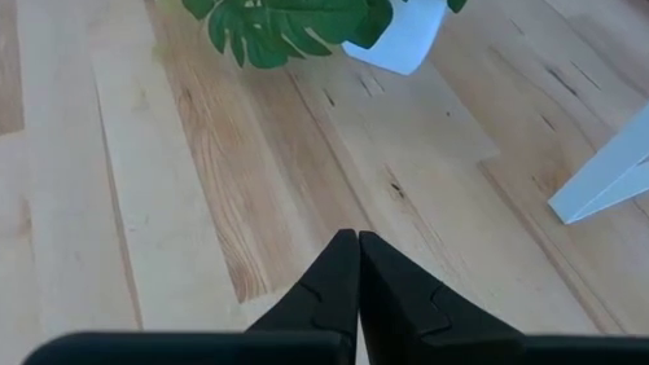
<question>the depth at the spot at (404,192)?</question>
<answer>23.9cm.</answer>
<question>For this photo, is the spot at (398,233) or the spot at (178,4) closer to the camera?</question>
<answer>The spot at (398,233).</answer>
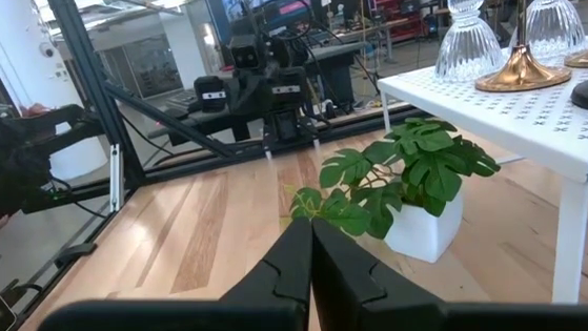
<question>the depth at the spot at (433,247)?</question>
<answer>32.7cm.</answer>
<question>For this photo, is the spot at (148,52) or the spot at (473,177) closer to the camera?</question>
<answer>The spot at (473,177).</answer>
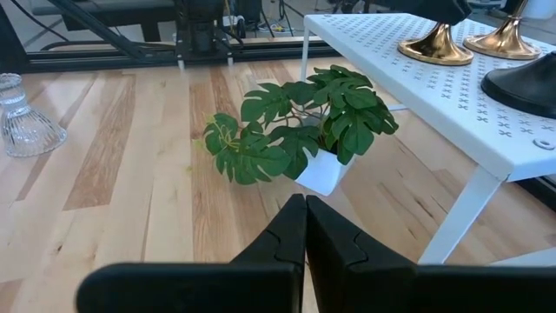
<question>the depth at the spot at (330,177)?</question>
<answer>30.2cm.</answer>
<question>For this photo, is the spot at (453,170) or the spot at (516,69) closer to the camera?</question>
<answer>The spot at (516,69).</answer>
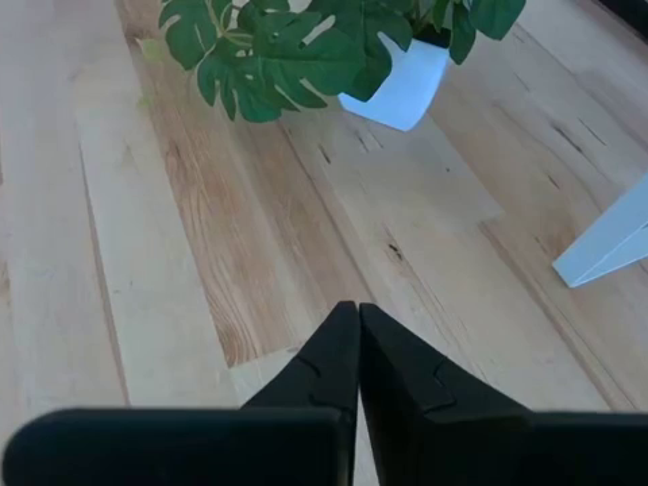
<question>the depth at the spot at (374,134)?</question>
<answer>28.6cm.</answer>
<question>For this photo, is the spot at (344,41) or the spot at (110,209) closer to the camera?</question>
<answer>The spot at (344,41).</answer>
